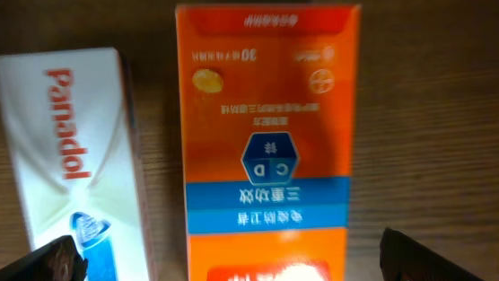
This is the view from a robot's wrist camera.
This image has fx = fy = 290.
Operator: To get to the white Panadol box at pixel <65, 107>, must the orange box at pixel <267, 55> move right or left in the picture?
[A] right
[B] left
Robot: B
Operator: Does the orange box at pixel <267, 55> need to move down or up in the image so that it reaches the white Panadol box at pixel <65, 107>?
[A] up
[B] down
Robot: B
